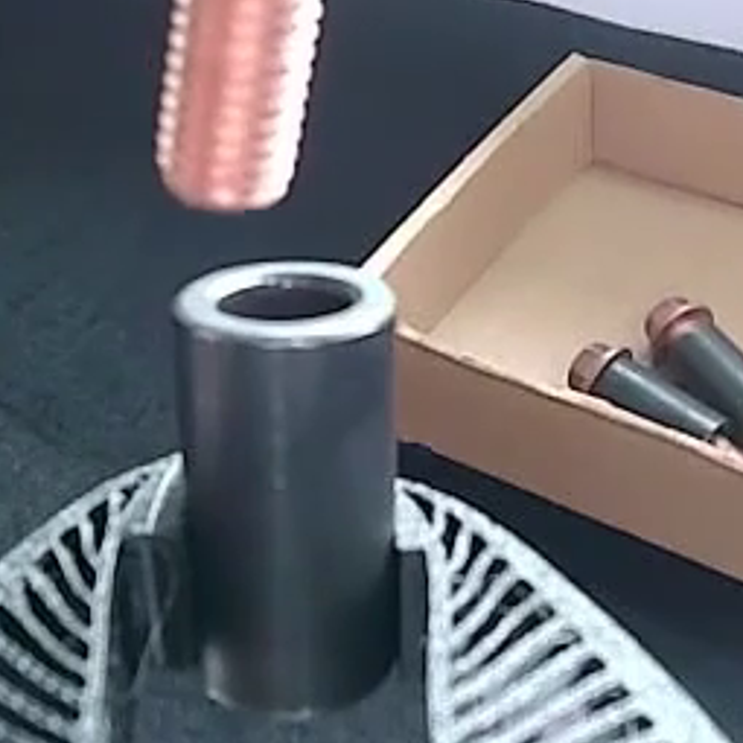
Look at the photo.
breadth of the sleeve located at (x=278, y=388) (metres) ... 0.019
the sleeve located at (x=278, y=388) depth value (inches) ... 4.4
